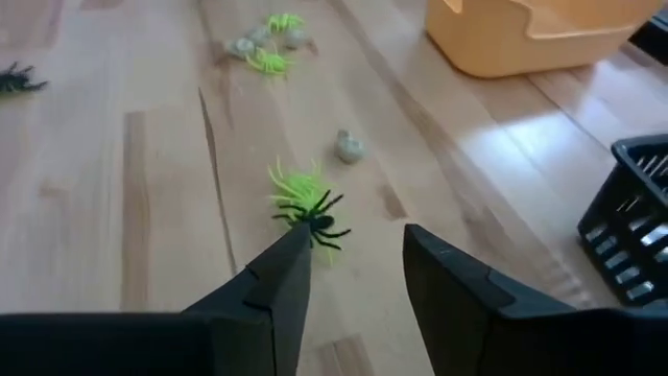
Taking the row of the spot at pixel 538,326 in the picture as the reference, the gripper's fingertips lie above it.
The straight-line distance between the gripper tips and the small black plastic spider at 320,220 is 5.2cm.
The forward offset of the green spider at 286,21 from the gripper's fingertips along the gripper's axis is 19.6cm.
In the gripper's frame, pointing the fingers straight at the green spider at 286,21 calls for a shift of 4.7cm left and 8.2cm up.
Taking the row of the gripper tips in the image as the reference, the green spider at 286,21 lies above it.
